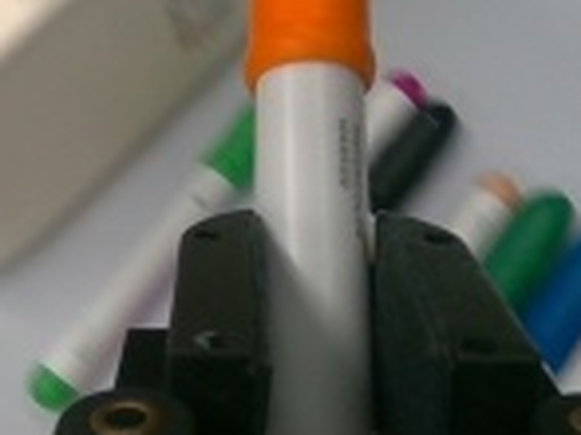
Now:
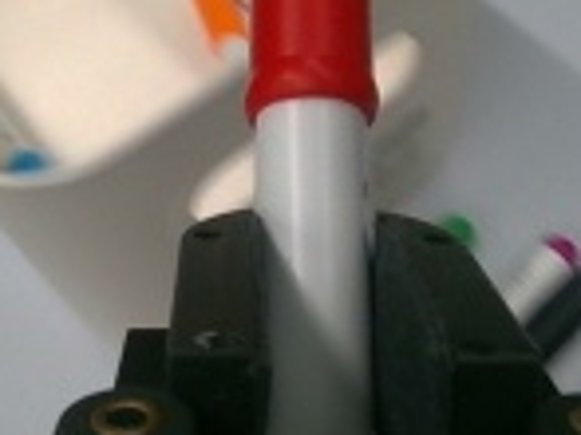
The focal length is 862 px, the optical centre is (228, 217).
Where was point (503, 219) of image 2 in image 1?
hidden
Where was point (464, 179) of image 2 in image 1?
hidden
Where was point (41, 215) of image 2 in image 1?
out of view
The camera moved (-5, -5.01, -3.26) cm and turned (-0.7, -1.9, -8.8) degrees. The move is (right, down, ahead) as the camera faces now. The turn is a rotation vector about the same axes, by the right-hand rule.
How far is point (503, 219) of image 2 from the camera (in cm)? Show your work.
In image 1: hidden, so can't triangulate
Depth ≈ 33.5 cm
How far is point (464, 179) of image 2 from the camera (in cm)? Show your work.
In image 1: hidden, so can't triangulate
Depth ≈ 34.6 cm
